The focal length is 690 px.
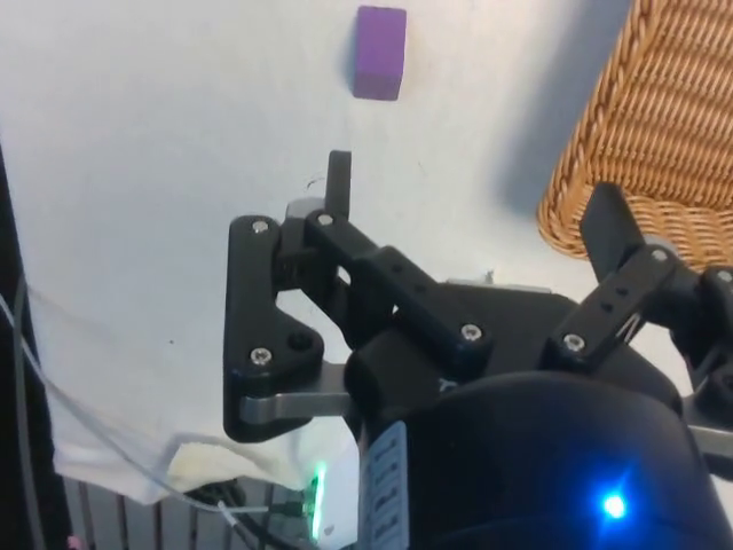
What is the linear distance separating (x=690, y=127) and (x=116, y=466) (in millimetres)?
617

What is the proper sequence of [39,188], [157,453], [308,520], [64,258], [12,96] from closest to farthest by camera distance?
[12,96]
[39,188]
[64,258]
[308,520]
[157,453]

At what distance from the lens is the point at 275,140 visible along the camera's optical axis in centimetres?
48.7

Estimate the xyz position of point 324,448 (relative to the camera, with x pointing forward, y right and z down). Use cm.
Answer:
(66.8, -4.2, 15.5)

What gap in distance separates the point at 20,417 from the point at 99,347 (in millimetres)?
135

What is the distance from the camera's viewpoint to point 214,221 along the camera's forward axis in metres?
0.53

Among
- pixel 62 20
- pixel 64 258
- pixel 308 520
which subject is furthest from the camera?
pixel 308 520

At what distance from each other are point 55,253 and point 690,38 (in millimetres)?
478

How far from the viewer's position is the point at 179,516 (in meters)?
0.78

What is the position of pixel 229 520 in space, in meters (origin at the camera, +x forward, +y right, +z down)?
(0.769, -0.153, 0.256)

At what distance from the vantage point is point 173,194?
1.702 ft

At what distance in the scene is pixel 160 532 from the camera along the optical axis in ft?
2.64

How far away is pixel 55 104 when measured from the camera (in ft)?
1.58

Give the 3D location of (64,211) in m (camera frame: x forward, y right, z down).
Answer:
(0.535, -0.232, -0.058)

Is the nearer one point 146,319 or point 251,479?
point 146,319

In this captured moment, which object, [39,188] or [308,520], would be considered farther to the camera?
[308,520]

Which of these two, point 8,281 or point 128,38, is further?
point 8,281

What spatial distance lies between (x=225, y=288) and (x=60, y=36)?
0.22 meters

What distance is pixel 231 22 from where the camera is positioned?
43.8 centimetres

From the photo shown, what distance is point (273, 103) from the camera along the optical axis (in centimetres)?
47.0

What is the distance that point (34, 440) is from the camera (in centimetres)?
71.1

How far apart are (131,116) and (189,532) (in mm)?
511

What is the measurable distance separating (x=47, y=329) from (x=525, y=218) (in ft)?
1.37
